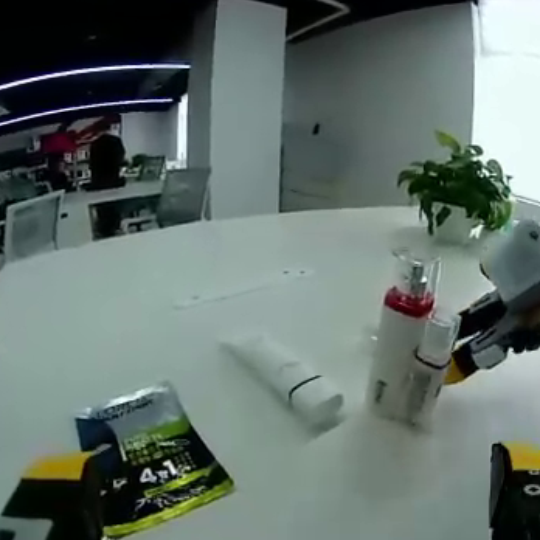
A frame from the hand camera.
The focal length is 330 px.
Tell me if the white tube at (306, 390) is wider than 30 millimeters.
Yep.
Not the pixel distance, the real one: how far is the tall bottle at (408, 300) from the smaller white bottle at (430, 363)? Tell me briefly.
Around 58 millimeters, point to point.
quick check: the tall bottle at (408, 300) or the potted plant at (461, 193) closer to cam? Answer in a sentence.
The tall bottle is closer to the camera.
how far away is the white tube at (306, 390) from the camera in this shot
Tell me briefly.
Approximately 307 millimeters.
How far from the white tube at (306, 390) is the potted plant at (461, 193)? Tell me briefly.
About 836 millimeters.
